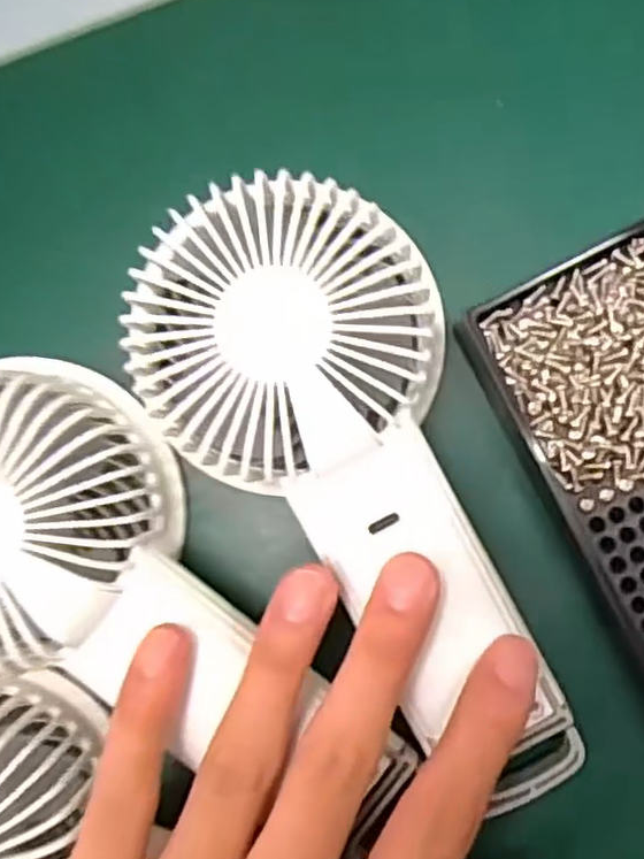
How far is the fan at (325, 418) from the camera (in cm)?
21.4
